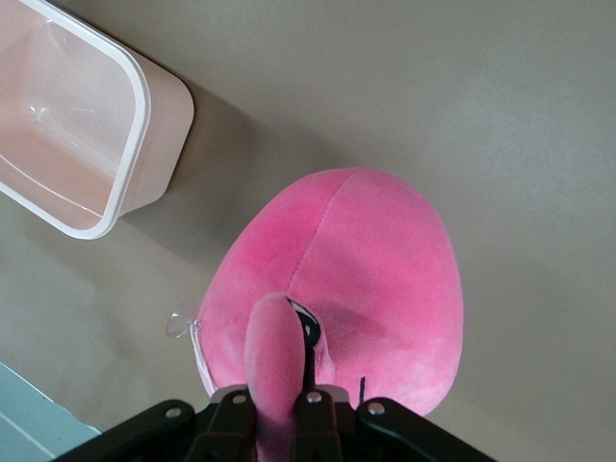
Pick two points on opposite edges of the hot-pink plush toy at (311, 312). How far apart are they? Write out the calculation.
Actual size ≈ 13.7 cm
Opposite edges: (201, 349), (455, 265)
Size in the image = √((455 - 201)² + (349 - 265)²) = 268 px
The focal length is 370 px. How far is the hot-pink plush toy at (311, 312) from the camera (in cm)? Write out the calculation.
Distance = focal length · actual size / size in the image = 370 · 13.7 / 268 = 18.9 cm
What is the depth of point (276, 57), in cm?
47.8
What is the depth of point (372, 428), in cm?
10.3
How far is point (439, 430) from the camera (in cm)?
9.9
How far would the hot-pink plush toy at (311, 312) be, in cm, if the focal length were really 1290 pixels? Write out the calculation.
Distance = focal length · actual size / size in the image = 1290 · 13.7 / 268 = 65.9 cm
